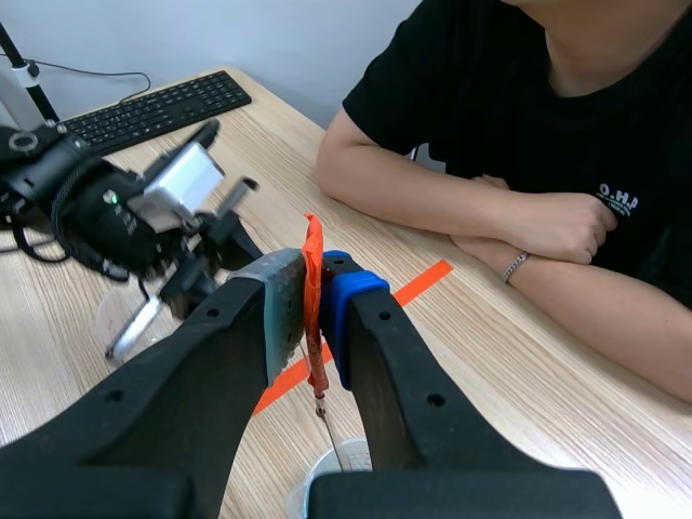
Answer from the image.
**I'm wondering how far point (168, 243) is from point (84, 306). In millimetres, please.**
304

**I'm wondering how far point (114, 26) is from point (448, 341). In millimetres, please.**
877

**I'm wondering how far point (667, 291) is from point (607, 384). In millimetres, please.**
111

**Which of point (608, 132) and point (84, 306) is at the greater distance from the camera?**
point (84, 306)

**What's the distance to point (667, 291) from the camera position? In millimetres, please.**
415

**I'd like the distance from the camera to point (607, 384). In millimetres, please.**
429

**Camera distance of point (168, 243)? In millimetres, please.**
277

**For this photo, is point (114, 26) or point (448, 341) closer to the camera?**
point (448, 341)

